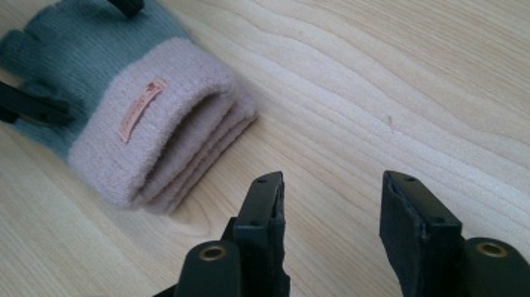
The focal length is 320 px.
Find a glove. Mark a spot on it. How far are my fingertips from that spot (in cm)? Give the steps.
Where the fingertips would meet: at (331, 193), depth ≈ 11.2 cm
Glove: at (163, 109), depth ≈ 13.7 cm
Forward = object depth - fingertip depth = 13.7 - 11.2 = 2.5 cm
Right of the fingertips ≈ -7.0 cm
Down from the fingertips ≈ -3.5 cm
Distance = √(forward² + right² + down²) = √(2.5² + (-7.0)² + (-3.5)²) = 8.2 cm
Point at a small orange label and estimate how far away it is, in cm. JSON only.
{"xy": [154, 88], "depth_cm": 14.4}
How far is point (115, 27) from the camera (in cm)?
18.3
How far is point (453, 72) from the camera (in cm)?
17.2
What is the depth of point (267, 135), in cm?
17.4
